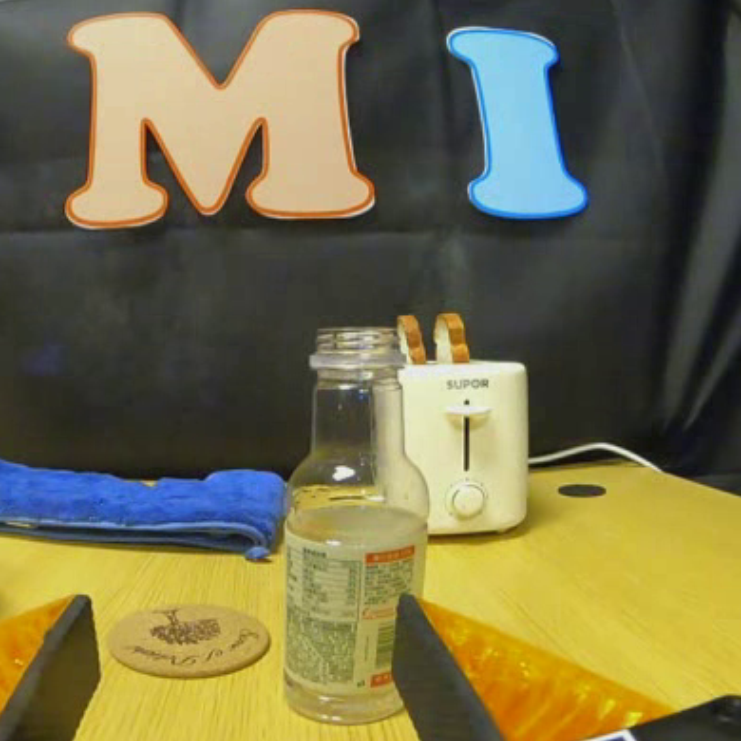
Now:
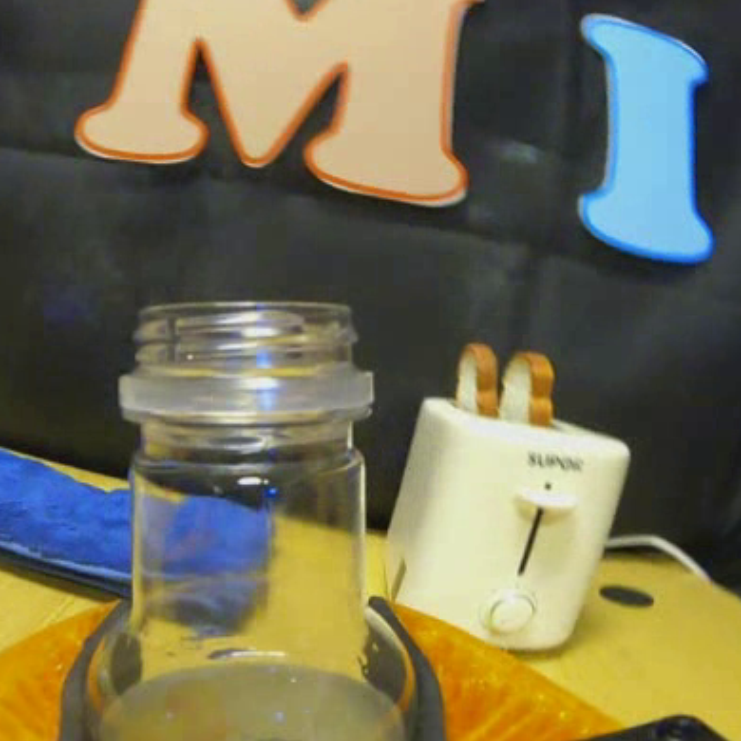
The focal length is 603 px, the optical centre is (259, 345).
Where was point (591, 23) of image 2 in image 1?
[454, 37]
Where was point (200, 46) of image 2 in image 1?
[147, 125]
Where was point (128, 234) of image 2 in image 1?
[123, 285]
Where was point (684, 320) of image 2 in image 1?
[576, 262]
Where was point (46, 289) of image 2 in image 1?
[67, 339]
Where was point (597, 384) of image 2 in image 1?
[514, 328]
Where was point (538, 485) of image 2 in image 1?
[459, 402]
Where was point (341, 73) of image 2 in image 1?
[260, 126]
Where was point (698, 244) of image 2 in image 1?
[574, 198]
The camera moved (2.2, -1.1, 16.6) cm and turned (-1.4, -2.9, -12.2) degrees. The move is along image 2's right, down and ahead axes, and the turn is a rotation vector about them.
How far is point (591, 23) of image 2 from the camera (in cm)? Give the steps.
Match in image 1: (454, 37)
Lens distortion: too large to triangulate
Depth ≈ 55.2 cm
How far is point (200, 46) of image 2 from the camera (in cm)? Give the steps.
Match in image 1: (147, 125)
Lens distortion: too large to triangulate
Depth ≈ 58.1 cm
